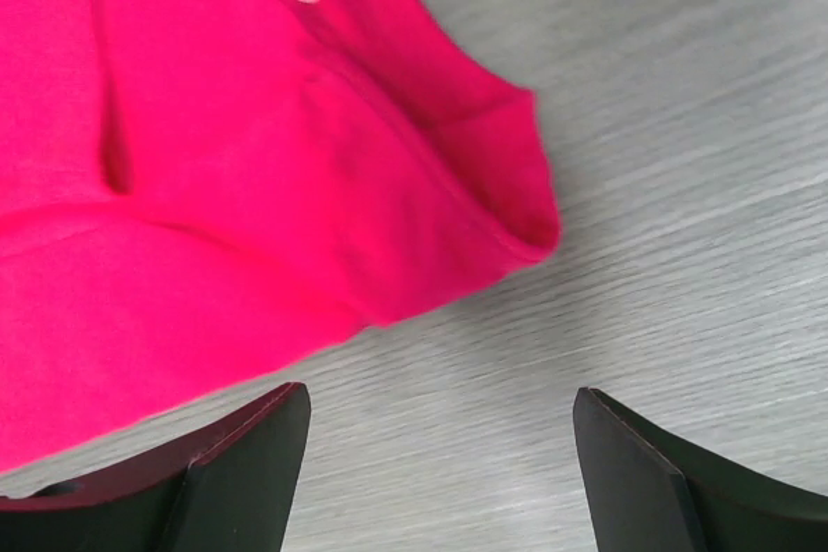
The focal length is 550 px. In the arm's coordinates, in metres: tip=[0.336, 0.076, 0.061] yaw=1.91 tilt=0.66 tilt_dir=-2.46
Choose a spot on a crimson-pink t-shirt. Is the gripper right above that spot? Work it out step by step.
Crimson-pink t-shirt: at (246, 181)
Spot straight below the gripper: (475, 351)
Offset right in the image ≈ -0.077 m
Offset up in the image ≈ 0.058 m
Image right, in the arm's axes = (cos(yaw), sin(yaw)) = (cos(1.91), sin(1.91)) = (-0.333, 0.943)
Image up, in the arm's axes = (-sin(yaw), cos(yaw)) = (-0.943, -0.333)
Move = offset right · image right + offset up · image up = -0.077 · (-0.333, 0.943) + 0.058 · (-0.943, -0.333) = (-0.029, -0.092) m
Goal = tip + move = (0.336, 0.076) + (-0.029, -0.092) = (0.307, -0.016) m
Length of the move = √((-0.029)² + (-0.092)²) = 0.096 m
Lined up (within 0.02 m)? 0.096 ≥ 0.02, so no
